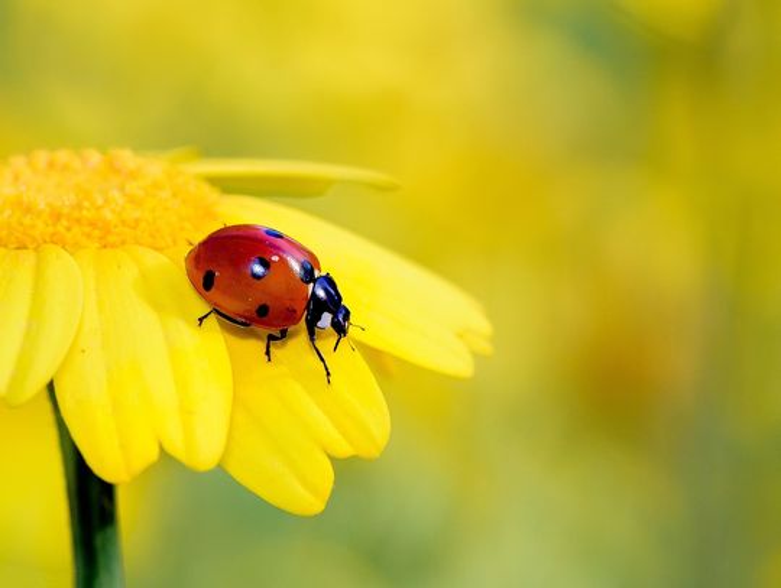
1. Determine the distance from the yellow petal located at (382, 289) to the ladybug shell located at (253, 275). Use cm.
0.8 cm
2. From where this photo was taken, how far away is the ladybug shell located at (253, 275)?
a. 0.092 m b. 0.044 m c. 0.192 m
a. 0.092 m
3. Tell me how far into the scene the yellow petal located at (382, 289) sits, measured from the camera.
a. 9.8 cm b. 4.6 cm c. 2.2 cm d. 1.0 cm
a. 9.8 cm
